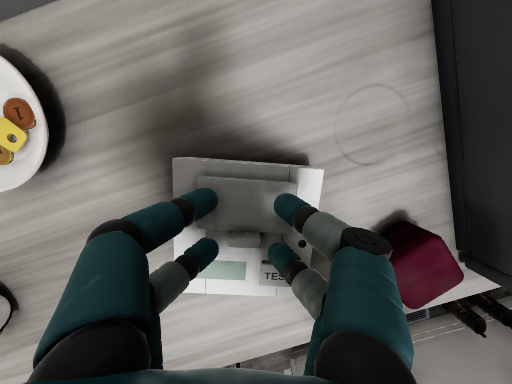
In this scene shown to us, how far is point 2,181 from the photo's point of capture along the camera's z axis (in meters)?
0.15

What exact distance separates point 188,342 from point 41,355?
0.23m

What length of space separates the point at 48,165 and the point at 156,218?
6.93 inches

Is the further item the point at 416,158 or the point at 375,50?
the point at 416,158

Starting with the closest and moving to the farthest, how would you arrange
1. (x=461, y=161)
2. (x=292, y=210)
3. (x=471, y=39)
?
(x=292, y=210)
(x=471, y=39)
(x=461, y=161)

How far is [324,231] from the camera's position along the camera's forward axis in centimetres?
8.3

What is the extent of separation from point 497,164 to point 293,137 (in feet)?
0.51

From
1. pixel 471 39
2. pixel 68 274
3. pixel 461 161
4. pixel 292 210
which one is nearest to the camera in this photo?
pixel 292 210

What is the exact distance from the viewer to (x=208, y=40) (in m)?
0.15

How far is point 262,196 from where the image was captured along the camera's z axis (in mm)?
144

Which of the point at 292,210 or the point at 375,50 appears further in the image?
the point at 375,50

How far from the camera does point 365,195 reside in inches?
7.32

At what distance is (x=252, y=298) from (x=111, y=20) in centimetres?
28.1

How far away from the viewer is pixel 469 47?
0.452 feet

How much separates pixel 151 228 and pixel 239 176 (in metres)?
0.08

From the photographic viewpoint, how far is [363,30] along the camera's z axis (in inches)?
6.14

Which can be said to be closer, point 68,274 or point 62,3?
point 62,3

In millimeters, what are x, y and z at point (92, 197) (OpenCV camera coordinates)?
(-154, 5, 179)

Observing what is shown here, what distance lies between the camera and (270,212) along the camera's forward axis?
0.15 m

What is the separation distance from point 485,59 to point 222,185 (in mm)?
204

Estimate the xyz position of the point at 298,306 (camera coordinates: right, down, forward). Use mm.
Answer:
(47, 127, 211)

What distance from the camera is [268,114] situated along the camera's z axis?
0.17 metres

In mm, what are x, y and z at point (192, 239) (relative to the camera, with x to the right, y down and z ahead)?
(-52, 39, 154)
